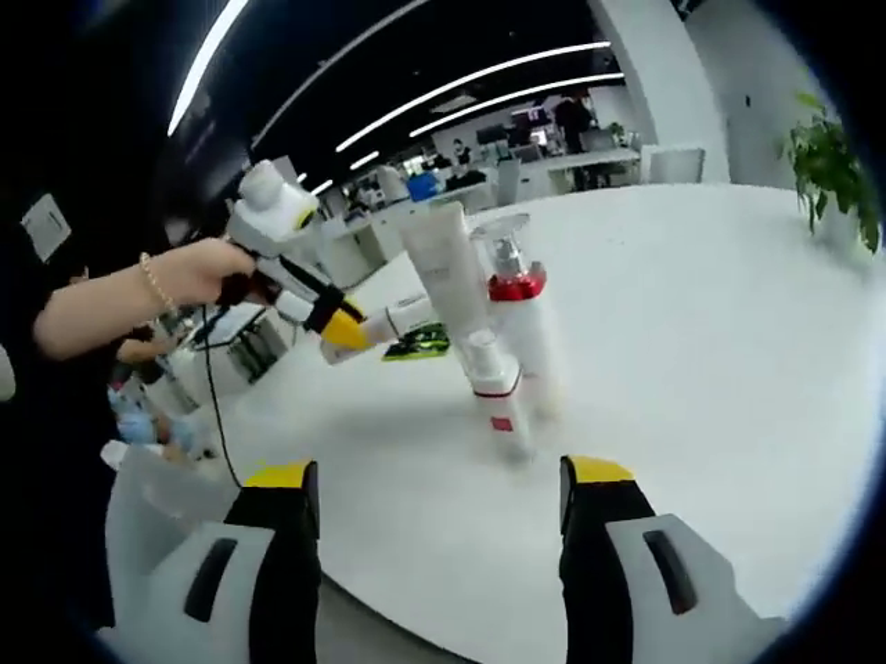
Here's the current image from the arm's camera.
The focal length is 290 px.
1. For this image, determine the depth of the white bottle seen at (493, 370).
roughly 17.2cm
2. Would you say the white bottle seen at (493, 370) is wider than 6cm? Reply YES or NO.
NO
